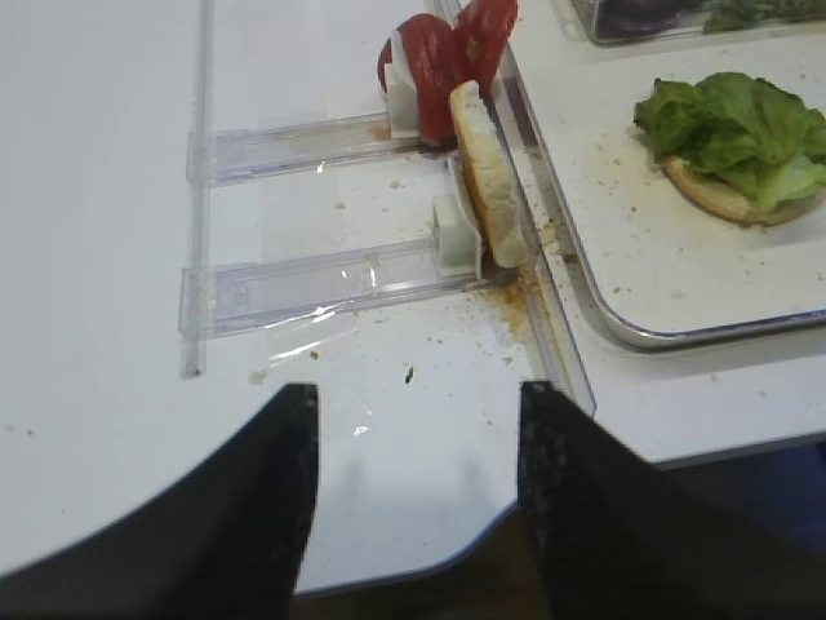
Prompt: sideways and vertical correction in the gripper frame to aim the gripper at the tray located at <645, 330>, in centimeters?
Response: 12.0 centimeters right and 7.2 centimeters down.

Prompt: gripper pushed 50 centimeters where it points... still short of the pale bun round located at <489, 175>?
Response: No.

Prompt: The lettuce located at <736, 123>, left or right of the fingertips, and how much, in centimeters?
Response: 17.8 centimeters right.

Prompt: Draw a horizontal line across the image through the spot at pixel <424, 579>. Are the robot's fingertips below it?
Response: No.

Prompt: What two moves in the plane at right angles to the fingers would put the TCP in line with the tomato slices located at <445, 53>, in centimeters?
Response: 2.1 centimeters right and 5.8 centimeters up.

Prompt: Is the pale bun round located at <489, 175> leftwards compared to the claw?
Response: No.

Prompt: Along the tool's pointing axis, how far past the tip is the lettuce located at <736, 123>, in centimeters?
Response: 25.2 centimeters.

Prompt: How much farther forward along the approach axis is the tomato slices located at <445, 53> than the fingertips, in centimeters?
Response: 30.5 centimeters.

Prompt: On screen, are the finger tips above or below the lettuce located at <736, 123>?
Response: Below.

